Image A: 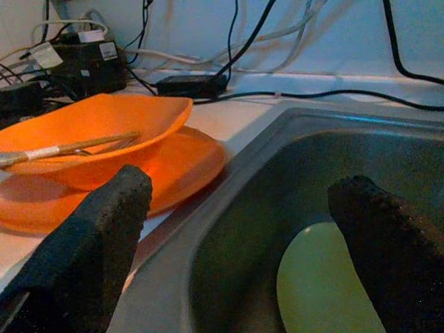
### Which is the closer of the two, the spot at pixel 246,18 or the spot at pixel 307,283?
spot at pixel 307,283

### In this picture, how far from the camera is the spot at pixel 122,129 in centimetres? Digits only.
35.0

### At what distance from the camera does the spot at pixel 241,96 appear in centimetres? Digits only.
50.3

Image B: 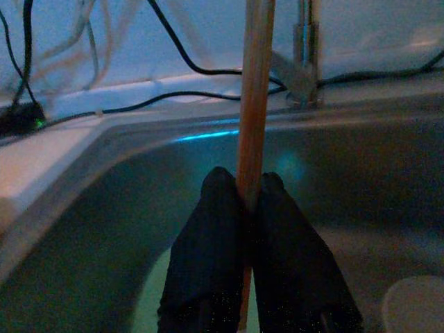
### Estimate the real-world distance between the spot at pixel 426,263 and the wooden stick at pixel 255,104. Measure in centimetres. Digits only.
33.9

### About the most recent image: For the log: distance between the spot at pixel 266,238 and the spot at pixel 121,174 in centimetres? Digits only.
26.6

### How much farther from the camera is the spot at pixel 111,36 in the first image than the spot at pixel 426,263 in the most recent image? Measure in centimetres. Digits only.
32.7

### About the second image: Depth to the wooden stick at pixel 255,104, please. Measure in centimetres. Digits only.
8.2

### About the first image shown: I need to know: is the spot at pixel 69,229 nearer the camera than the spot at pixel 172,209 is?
yes

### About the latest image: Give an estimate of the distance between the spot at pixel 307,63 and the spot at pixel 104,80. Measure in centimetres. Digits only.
28.4

